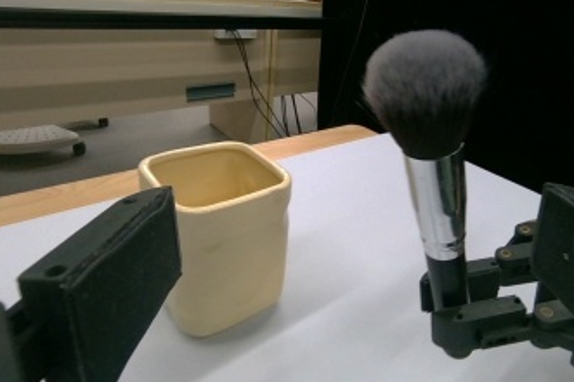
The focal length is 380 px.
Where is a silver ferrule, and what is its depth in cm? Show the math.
Location: (436, 177)
Endpoints: (413, 205), (465, 201)
Size in pixels = √((465 − 413)² + (205 − 201)²) = 52 px
True size ≈ 1.9 cm
Distance = focal length × true size ÷ size in pixels = 380 × 1.9 ÷ 52 = 13.9 cm
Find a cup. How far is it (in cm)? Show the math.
Location: (229, 184)
Endpoints: (207, 144), (244, 318)
Size in pixels = √((244 − 207)² + (318 − 144)²) = 178 px
True size ≈ 12.8 cm
Distance = focal length × true size ÷ size in pixels = 380 × 12.8 ÷ 178 = 27.3 cm
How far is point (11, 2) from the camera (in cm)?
100.7
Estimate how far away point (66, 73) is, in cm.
122.1
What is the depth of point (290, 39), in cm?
165.3
